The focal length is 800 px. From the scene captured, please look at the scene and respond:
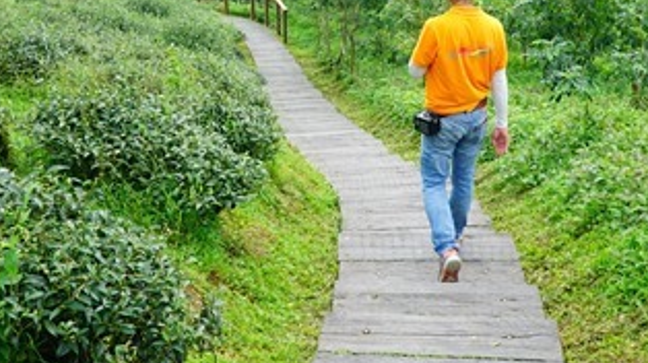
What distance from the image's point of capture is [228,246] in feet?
15.9

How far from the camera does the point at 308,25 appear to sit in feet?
72.7

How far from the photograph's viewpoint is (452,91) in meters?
4.53

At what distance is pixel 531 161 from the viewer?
679 centimetres

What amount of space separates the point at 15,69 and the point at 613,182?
17.5ft

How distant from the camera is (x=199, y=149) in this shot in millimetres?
4876

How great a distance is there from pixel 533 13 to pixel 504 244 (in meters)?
2.88

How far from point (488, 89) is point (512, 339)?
1.43 metres

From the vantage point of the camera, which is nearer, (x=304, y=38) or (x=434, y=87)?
(x=434, y=87)

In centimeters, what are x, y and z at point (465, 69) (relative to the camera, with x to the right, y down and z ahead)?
(78, -63, 450)

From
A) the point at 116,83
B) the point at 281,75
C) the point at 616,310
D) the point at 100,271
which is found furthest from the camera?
the point at 281,75

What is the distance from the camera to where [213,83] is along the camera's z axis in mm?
7671

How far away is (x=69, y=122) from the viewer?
484 cm

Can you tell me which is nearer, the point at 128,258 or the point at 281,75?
the point at 128,258

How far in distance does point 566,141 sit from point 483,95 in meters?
2.59

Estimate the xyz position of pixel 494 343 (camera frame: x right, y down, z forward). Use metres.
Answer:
(0.80, 0.76, 3.97)

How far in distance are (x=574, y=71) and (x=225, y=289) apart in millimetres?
3578

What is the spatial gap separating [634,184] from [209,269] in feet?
9.46

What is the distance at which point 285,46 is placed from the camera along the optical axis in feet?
58.2

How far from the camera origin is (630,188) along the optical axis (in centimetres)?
544

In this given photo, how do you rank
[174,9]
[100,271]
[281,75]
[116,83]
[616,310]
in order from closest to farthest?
[100,271] → [616,310] → [116,83] → [281,75] → [174,9]

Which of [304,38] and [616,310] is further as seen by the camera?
[304,38]

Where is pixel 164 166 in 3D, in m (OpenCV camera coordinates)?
(-0.96, -0.09, 4.73)
